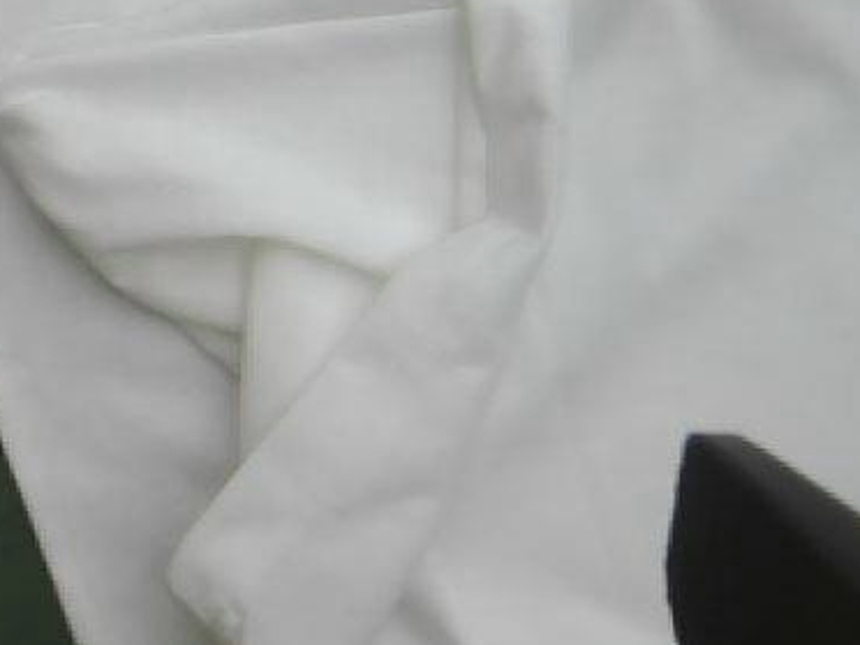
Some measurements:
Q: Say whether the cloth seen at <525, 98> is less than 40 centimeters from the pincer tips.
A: yes
